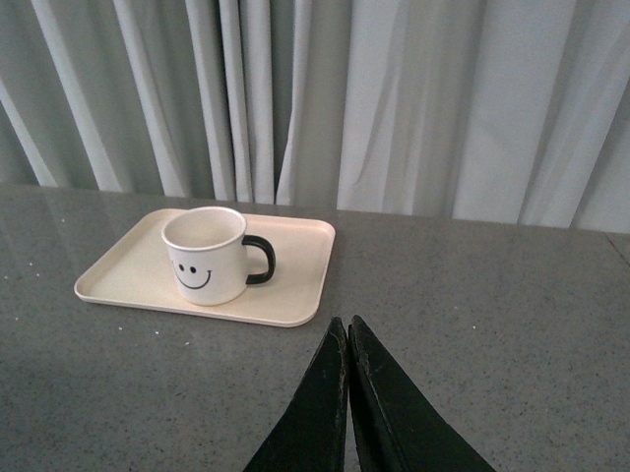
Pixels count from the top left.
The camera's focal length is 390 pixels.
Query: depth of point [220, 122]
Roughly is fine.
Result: Somewhere near 62 cm.
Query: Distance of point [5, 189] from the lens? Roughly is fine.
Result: Depth: 75 cm.
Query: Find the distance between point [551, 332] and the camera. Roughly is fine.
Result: Depth: 43 cm.
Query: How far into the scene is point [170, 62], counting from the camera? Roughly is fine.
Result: 61 cm or so.
